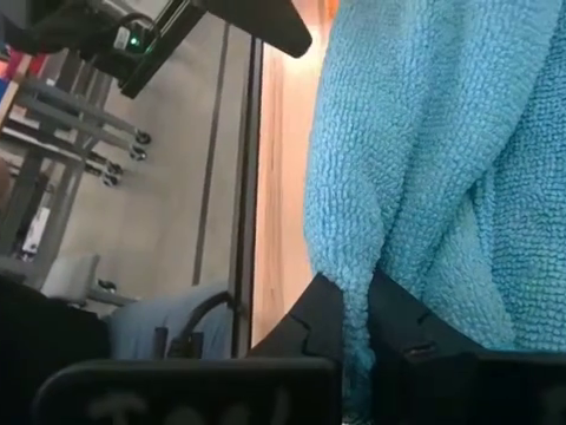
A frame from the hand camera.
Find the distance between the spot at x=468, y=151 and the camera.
The camera is 4.0 inches from the spot at x=468, y=151.
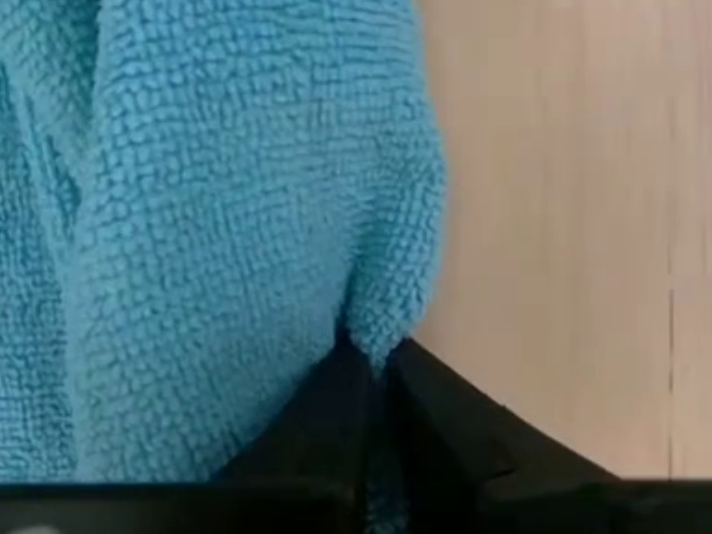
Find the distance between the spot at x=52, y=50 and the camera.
The camera is 3.8 inches from the spot at x=52, y=50.
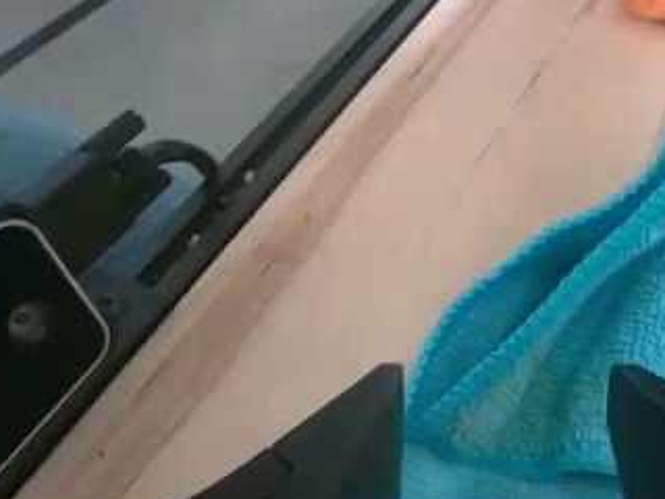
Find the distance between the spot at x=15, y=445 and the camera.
The camera is 5.9 inches from the spot at x=15, y=445.
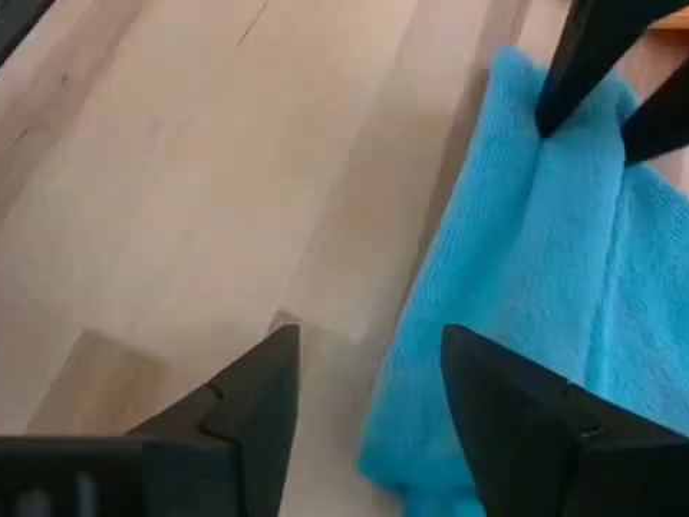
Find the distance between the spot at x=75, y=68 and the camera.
The camera is 5.3 inches from the spot at x=75, y=68.
